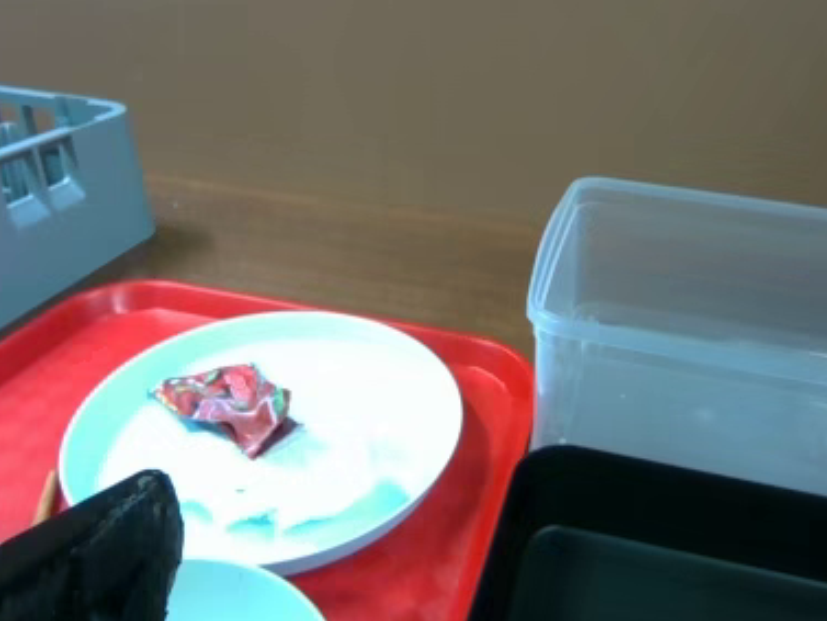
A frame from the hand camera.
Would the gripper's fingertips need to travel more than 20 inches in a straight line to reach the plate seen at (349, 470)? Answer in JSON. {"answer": false}
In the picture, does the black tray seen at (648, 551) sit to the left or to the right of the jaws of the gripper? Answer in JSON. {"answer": "right"}
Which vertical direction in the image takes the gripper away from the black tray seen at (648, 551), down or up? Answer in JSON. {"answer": "up"}
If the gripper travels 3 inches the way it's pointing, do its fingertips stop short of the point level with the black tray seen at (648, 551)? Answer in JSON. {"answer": true}
